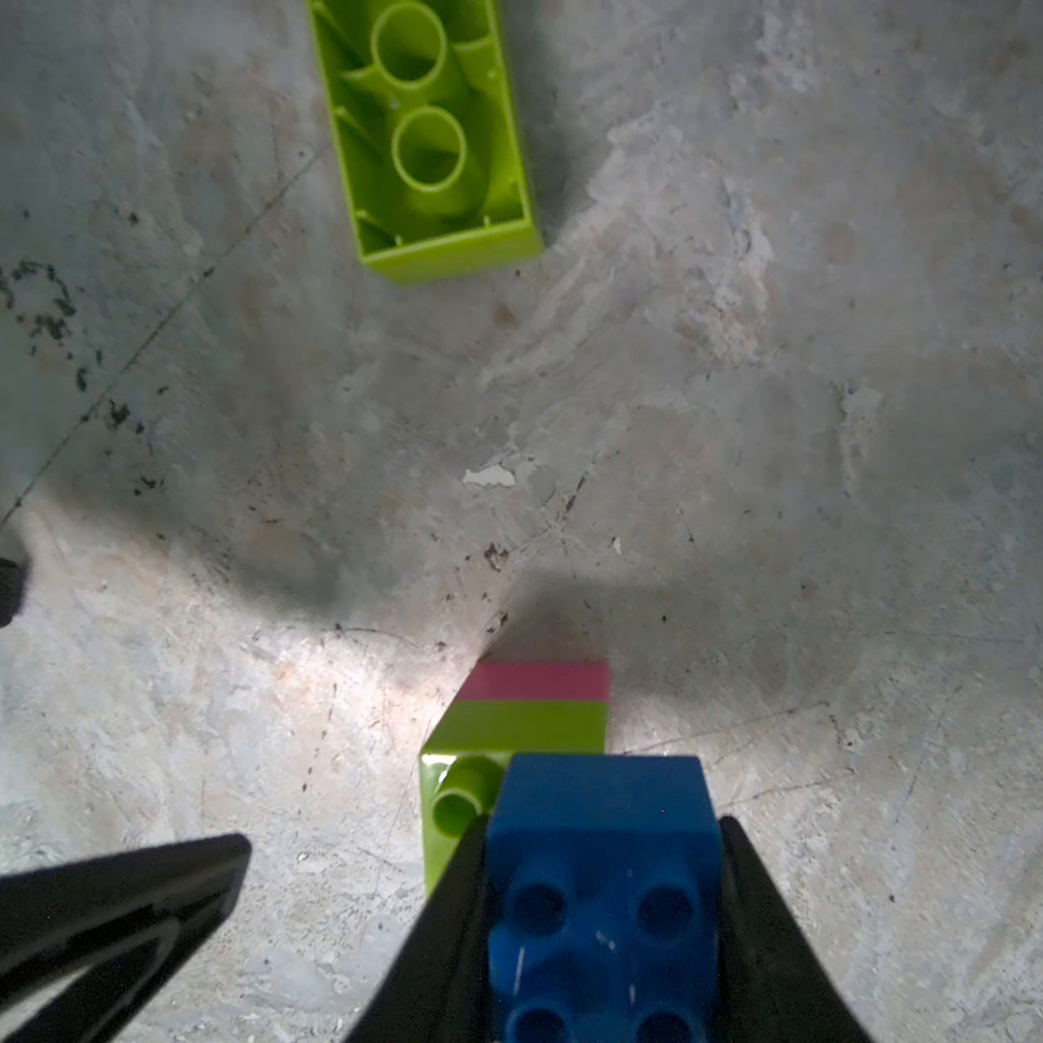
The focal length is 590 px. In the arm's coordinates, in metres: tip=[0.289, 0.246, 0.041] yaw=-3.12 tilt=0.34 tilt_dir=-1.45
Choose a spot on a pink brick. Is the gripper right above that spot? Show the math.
Pink brick: pixel (542, 680)
Going straight down, the gripper lands at: (594, 850)
Gap right in the picture ≈ -0.013 m
Gap up in the picture ≈ 0.013 m
Picture right, in the arm's axes = (cos(yaw), sin(yaw)) = (cos(-3.12), sin(-3.12)) = (-1.000, -0.022)
Picture up, in the arm's axes = (-sin(yaw), cos(yaw)) = (0.022, -1.000)
Move = gap right × picture right + gap up × picture up = -0.013 × (-1.000, -0.022) + 0.013 × (0.022, -1.000) = (0.013, -0.013) m
Goal = tip + move = (0.289, 0.246) + (0.013, -0.013) = (0.302, 0.233) m
Distance to move = √(0.013² + (-0.013)²) = 0.018 m
Lined up (within 0.02 m)? 0.018 < 0.02, so yes
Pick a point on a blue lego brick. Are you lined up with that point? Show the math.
Blue lego brick: pixel (603, 866)
Going straight down, the gripper lands at: (594, 850)
Gap right in the picture ≈ 0.001 m
Gap up in the picture ≈ 0.010 m (measured in the arm's xy plane; from this camera angle, the point appears below the landing spot)
Picture right, in the arm's axes = (cos(yaw), sin(yaw)) = (cos(-3.12), sin(-3.12)) = (-1.000, -0.022)
Picture up, in the arm's axes = (-sin(yaw), cos(yaw)) = (0.022, -1.000)
Move = gap right × picture right + gap up × picture up = 0.001 × (-1.000, -0.022) + 0.010 × (0.022, -1.000) = (-0.001, -0.010) m
Goal = tip + move = (0.289, 0.246) + (-0.001, -0.010) = (0.288, 0.236) m
Distance to move = √((-0.001)² + (-0.010)²) = 0.010 m
Lined up (within 0.02 m)? 0.010 < 0.02, so yes
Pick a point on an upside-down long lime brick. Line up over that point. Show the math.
Upside-down long lime brick: pixel (434, 145)
Going straight down, the gripper lands at: (594, 850)
Gap right in the picture ≈ -0.032 m
Gap up in the picture ≈ 0.110 m
Picture right, in the arm's axes = (cos(yaw), sin(yaw)) = (cos(-3.12), sin(-3.12)) = (-1.000, -0.022)
Picture up, in the arm's axes = (-sin(yaw), cos(yaw)) = (0.022, -1.000)
Move = gap right × picture right + gap up × picture up = -0.032 × (-1.000, -0.022) + 0.110 × (0.022, -1.000) = (0.034, -0.109) m
Goal = tip + move = (0.289, 0.246) + (0.034, -0.109) = (0.323, 0.137) m
Distance to move = √(0.034² + (-0.109)²) = 0.114 m
Lined up before moving (within 0.02 m)? 0.114 ≥ 0.02, so no
